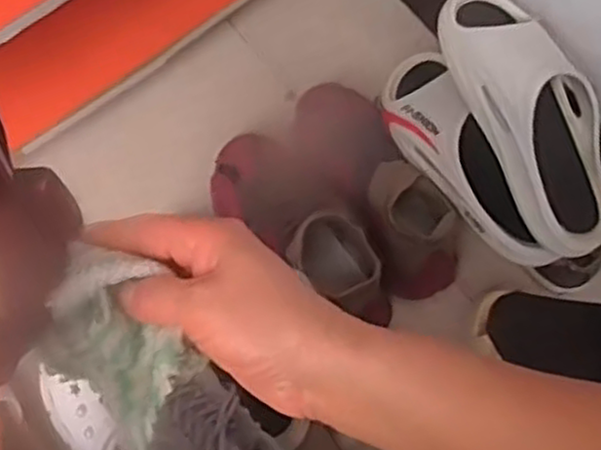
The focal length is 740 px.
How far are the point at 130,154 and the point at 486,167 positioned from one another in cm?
39.8

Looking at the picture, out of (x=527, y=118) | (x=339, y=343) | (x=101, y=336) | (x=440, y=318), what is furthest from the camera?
(x=440, y=318)

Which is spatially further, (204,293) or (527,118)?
(527,118)

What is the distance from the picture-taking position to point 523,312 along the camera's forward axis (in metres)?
0.64

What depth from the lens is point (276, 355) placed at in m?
0.29

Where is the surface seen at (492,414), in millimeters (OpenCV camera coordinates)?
(74, 73, 292)

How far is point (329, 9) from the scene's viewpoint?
0.93m

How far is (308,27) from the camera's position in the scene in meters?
0.92

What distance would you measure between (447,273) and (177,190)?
0.32 m

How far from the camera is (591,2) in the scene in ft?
2.37

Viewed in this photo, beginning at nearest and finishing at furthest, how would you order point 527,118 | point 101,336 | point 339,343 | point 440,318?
point 339,343 < point 101,336 < point 527,118 < point 440,318

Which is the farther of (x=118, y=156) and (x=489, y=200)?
(x=118, y=156)

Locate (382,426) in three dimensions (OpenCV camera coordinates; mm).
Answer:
(33, 81, 301)

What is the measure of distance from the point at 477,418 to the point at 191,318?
0.12m

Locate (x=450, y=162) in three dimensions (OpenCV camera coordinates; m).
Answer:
(0.147, -0.061, 0.750)

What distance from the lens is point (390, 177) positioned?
77.8 cm

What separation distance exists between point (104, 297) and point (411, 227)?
46.8 centimetres

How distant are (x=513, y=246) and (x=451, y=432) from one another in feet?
1.48

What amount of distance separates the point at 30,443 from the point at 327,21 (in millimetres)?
593

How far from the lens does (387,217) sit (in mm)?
766

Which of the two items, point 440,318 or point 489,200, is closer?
point 489,200

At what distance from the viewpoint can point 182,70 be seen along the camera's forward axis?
86.6 centimetres

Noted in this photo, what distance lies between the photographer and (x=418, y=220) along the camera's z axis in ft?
2.49
